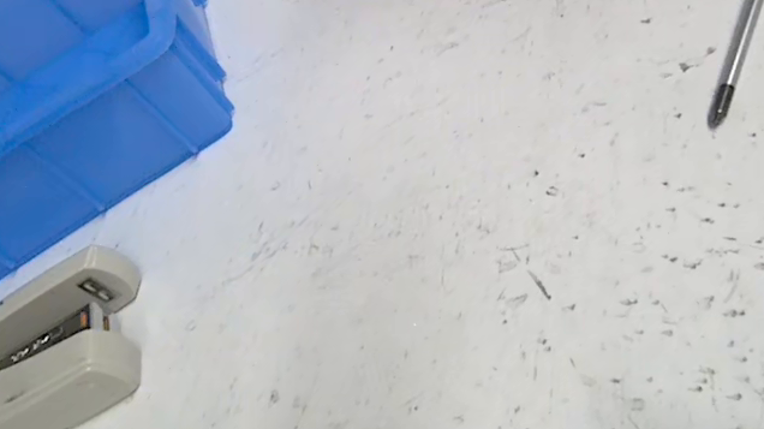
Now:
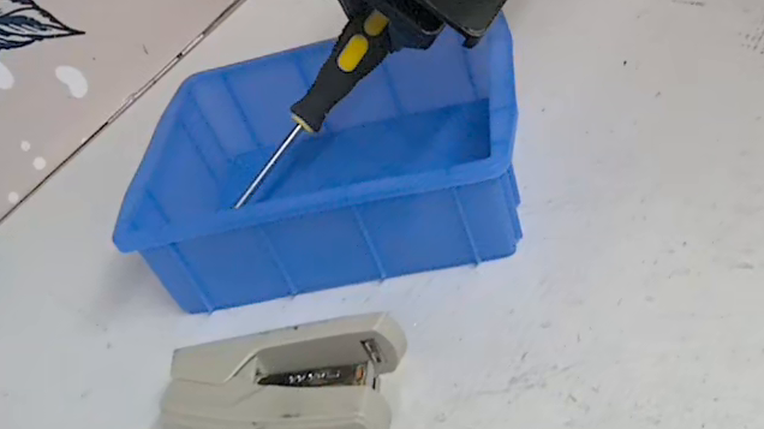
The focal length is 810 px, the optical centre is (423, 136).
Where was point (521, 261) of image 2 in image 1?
[240, 133]
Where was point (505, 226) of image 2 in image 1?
[208, 104]
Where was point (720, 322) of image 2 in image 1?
[437, 110]
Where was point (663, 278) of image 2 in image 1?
[377, 90]
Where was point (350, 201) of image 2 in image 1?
[13, 142]
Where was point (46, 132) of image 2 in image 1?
out of view
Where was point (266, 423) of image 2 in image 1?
out of view
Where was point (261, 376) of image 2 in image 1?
out of view
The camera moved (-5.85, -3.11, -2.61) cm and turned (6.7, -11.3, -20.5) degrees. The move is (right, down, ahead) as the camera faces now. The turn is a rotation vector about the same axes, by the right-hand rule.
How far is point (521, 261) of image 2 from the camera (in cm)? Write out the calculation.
Match in image 1: (240, 133)
Lens distortion: small, but non-square pixels can throw off triangulation
Depth by eye ≈ 38.1 cm
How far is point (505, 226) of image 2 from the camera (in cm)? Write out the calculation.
Match in image 1: (208, 104)
Lens distortion: small
Corrected for the turn = (208, 104) rotated by (-6.7, 11.3, 20.5) degrees = (377, 154)
Disparity in x = 377 - 505 = -128 px
Pixels from centre = 377 - 423 = -46 px
Depth = (focal length × move right - pixels from centre × move ahead) / disparity = (810 × (-5.85) - (-46) × (-2.61)) / (-128) = (-4738.5 - 120.06) / (-128) = -4858.56 / (-128) = 38.0 cm
